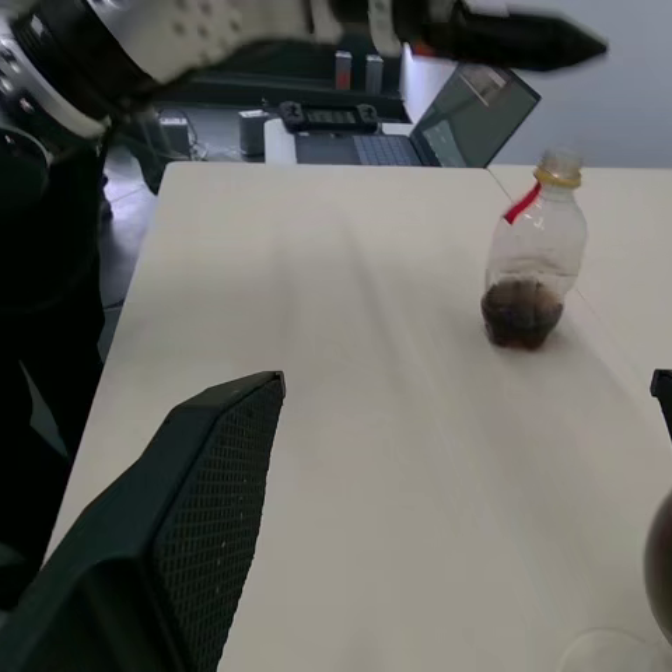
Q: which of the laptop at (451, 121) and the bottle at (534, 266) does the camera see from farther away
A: laptop
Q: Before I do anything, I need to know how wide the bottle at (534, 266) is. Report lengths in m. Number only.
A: 0.066
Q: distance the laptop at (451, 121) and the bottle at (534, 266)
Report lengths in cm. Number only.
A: 71.0
